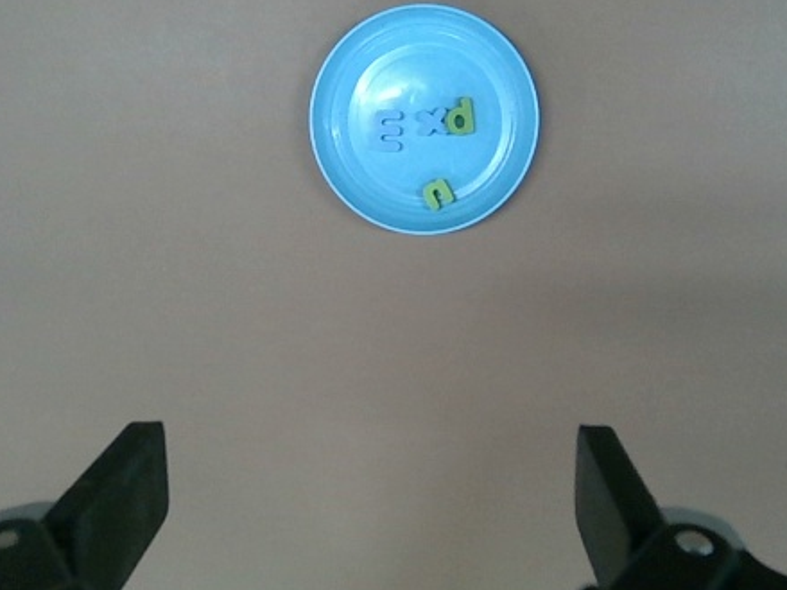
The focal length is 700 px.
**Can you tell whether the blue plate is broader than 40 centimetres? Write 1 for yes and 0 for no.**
0

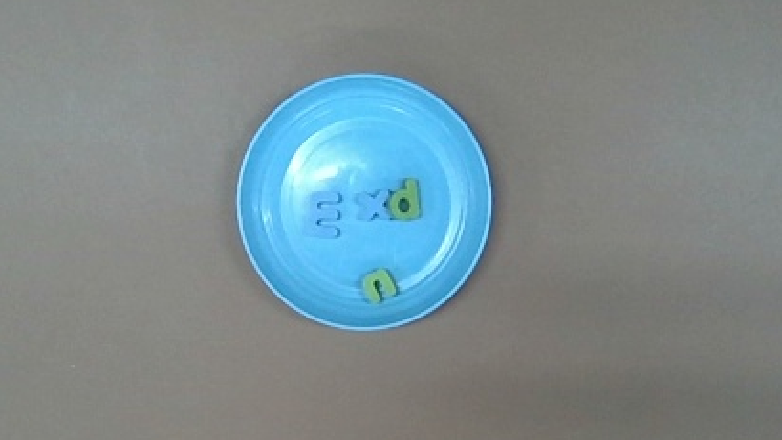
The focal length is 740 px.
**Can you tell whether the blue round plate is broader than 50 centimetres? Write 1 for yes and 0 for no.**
0

